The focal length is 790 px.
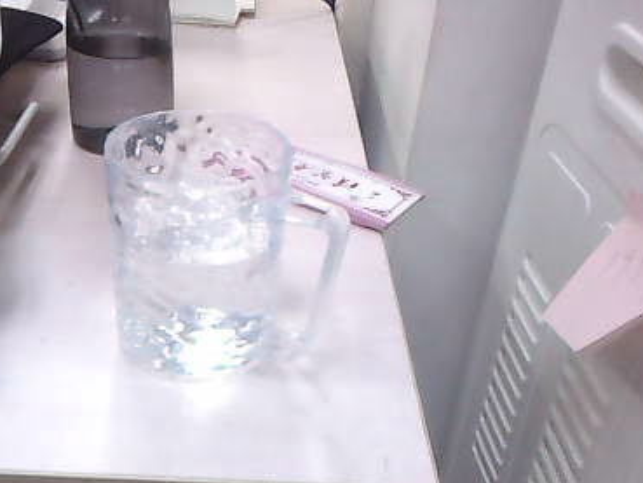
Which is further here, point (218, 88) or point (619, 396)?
point (218, 88)

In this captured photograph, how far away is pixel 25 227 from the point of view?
43.6 centimetres

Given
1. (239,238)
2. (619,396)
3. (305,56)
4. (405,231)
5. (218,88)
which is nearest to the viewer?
(239,238)

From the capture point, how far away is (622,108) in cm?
40.3

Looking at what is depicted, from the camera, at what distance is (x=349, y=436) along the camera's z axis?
12.85 inches

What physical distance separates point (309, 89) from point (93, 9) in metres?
0.233

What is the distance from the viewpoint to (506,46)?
528 mm

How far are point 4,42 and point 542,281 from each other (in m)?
0.372

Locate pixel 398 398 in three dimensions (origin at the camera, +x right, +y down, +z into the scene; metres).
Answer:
(0.034, 0.069, 0.349)

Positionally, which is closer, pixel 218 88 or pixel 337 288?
pixel 337 288

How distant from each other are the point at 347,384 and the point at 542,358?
0.592ft

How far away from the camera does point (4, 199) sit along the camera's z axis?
1.511ft

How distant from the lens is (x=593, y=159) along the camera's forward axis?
432mm

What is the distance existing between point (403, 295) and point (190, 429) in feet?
1.085

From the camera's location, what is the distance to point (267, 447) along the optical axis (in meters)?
0.317

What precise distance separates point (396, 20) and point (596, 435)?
1.246 feet

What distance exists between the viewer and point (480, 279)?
616mm

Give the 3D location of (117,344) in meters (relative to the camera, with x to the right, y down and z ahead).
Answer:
(-0.095, 0.048, 0.360)

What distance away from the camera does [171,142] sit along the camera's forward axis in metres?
0.346

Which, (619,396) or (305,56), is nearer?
(619,396)

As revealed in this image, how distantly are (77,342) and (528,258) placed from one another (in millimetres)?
292

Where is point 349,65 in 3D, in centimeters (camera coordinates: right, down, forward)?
(3.0, -19.0, 86.6)

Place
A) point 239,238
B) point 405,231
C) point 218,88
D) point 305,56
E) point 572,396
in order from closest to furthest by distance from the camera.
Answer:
point 239,238 < point 572,396 < point 405,231 < point 218,88 < point 305,56
